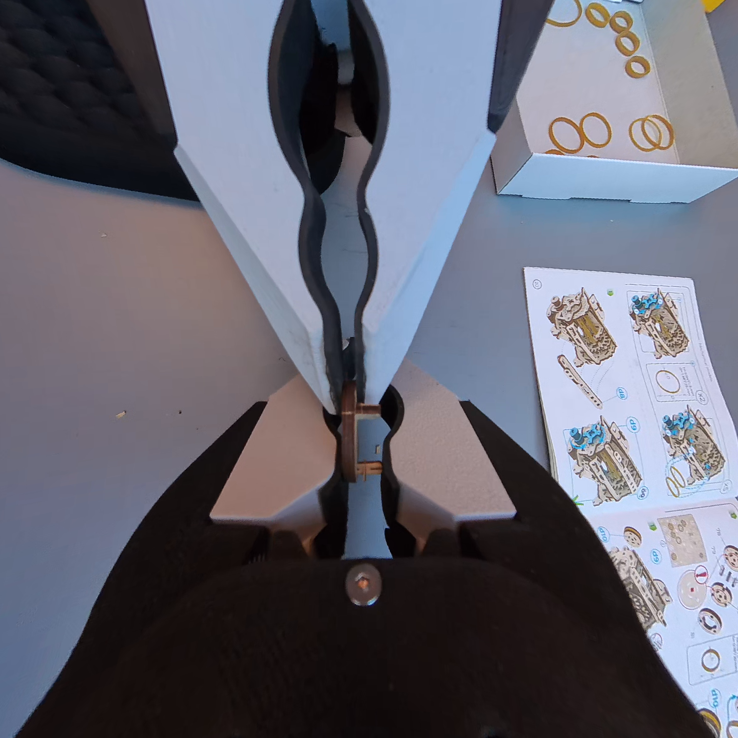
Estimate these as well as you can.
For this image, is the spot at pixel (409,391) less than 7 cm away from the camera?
no
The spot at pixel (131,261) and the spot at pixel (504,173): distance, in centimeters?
21.7 cm
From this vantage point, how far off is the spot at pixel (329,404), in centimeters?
8.0 cm
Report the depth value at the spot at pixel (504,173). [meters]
0.193 m
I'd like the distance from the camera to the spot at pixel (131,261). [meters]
0.153 m
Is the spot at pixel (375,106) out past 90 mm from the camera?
no
